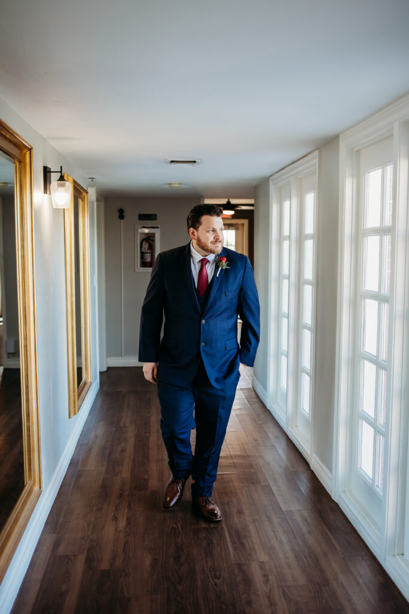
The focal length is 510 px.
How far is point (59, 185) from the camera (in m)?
3.09
